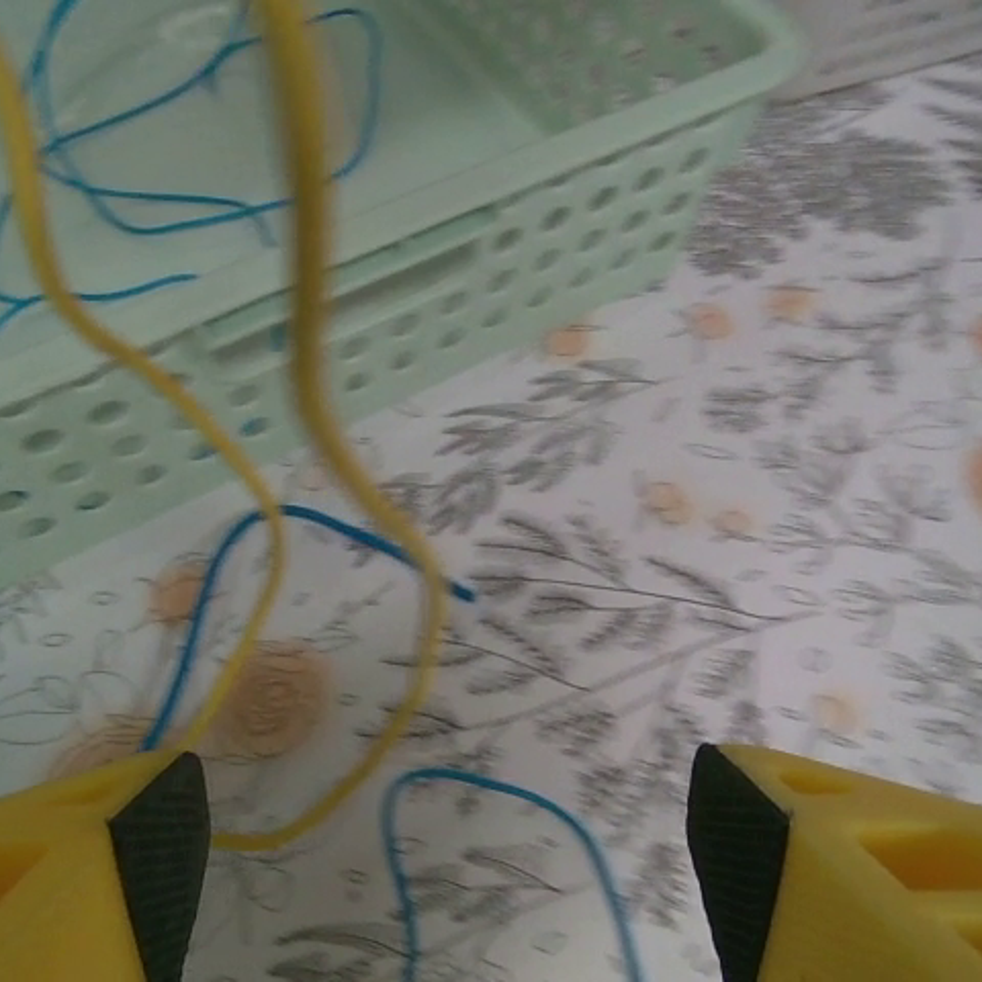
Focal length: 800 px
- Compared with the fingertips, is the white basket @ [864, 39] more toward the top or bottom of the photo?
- top
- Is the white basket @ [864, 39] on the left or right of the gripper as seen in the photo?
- right
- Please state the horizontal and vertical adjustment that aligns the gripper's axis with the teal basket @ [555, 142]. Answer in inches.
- 1.0 inches right and 2.6 inches up
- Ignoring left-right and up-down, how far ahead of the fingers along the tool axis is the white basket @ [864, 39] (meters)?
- 0.249 meters
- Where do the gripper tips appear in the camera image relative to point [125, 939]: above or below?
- above
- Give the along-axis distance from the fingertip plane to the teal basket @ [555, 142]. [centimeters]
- 12.1 centimeters
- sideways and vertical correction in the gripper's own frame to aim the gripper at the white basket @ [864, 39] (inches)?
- 5.8 inches right and 3.7 inches up
